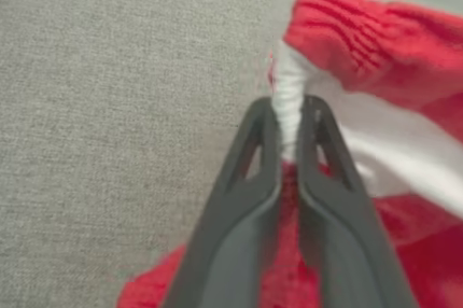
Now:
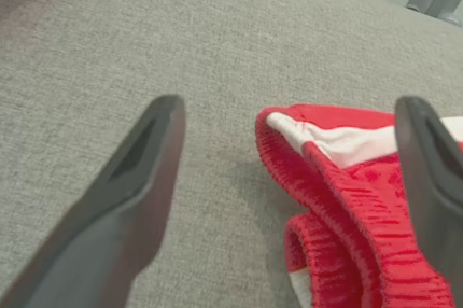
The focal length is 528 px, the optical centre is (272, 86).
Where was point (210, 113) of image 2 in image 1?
[143, 137]
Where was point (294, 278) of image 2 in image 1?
hidden
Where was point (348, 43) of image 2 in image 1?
[279, 33]
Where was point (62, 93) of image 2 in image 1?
out of view
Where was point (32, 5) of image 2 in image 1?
out of view
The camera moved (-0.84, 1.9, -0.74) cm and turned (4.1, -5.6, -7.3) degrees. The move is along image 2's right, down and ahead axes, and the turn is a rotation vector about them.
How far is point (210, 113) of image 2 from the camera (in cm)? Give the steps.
Match in image 1: (143, 137)
Lens distortion: small
Without the rotation = (143, 137) rotated by (-4.1, 5.6, 7.3) degrees = (188, 161)
Shift in y = 161 - 113 = 48 px
Pixels from centre = 161 - 86 = 75 px
Depth = (focal length · move down - pixels from centre · move ahead) / shift = (528 · 1.9 - 75 · (-0.74)) / 48 = (1003.2 - (-55.5)) / 48 = 1058.7 / 48 = 22.1 cm
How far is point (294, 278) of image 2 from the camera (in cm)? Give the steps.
Match in image 1: hidden, so can't triangulate
Estimated depth ≈ 18.1 cm
